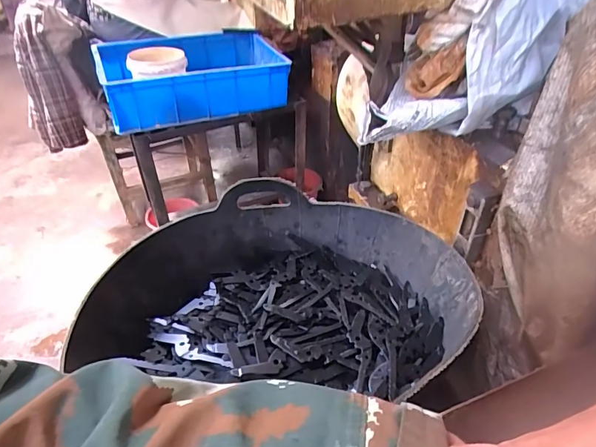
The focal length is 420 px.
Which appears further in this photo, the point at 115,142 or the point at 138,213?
the point at 138,213

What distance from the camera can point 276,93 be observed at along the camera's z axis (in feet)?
4.01

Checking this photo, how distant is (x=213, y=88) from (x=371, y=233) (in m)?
0.77

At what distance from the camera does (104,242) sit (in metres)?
2.06

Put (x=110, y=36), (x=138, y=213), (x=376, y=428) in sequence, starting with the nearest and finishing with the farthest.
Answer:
(x=376, y=428)
(x=110, y=36)
(x=138, y=213)

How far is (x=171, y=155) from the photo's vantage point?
2.30 metres

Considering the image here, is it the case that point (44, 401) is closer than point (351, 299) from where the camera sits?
Yes

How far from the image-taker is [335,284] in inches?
22.69

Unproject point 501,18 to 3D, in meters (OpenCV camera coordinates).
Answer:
(0.204, -0.205, 0.421)

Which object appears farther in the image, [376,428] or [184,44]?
[184,44]

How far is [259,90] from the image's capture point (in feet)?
3.97

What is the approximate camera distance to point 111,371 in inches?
8.46

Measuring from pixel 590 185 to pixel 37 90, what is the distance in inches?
67.03

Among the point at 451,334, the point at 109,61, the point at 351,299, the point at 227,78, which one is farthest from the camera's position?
the point at 109,61

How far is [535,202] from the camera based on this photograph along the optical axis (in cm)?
41.0

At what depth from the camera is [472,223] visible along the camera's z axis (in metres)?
0.54

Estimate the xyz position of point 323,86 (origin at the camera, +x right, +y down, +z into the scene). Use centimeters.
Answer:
(9.7, -52.1, 160.2)

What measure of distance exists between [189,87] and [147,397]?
3.586 feet

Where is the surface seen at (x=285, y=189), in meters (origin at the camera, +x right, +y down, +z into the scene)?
(-0.018, -0.049, 0.606)

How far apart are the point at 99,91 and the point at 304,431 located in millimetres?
1696

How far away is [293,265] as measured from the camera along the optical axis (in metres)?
0.63

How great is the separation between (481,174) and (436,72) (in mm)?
140

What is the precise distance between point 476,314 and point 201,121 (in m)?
1.02
